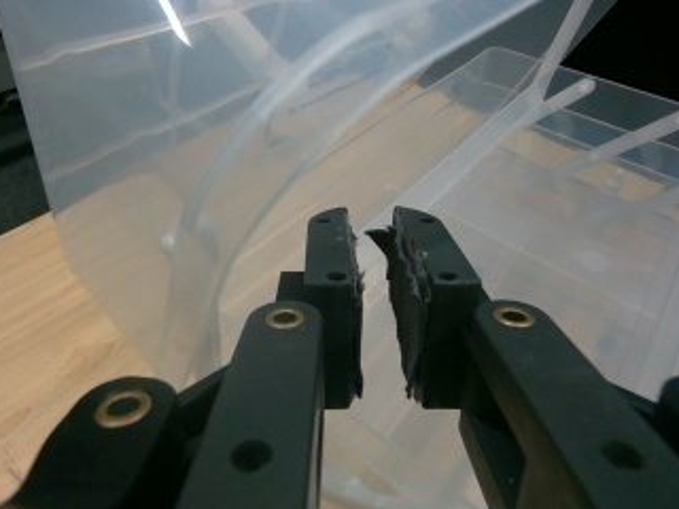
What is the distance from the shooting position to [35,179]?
1.52m

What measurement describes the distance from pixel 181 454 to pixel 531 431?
0.154 ft

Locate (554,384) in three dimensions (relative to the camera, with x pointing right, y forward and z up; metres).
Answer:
(0.029, 0.062, -0.018)

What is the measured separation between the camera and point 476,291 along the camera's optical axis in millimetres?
83

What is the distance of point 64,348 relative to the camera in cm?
34.7

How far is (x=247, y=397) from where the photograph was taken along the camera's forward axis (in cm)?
6.0

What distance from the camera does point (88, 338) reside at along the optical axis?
354 millimetres

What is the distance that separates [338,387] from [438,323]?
23 millimetres

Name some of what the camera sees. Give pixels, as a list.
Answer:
- lid (206,128)

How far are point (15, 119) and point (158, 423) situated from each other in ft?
7.11

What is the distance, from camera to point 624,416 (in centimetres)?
5.6

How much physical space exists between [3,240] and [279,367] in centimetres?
46.9

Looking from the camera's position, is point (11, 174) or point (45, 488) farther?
point (11, 174)

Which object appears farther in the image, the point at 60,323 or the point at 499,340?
the point at 60,323

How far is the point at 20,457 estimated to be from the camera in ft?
0.95

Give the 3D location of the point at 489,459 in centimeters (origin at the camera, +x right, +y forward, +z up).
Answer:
(2.4, 7.4, -3.3)

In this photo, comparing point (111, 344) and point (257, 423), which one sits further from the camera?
point (111, 344)

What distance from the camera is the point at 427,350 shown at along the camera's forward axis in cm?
8.7
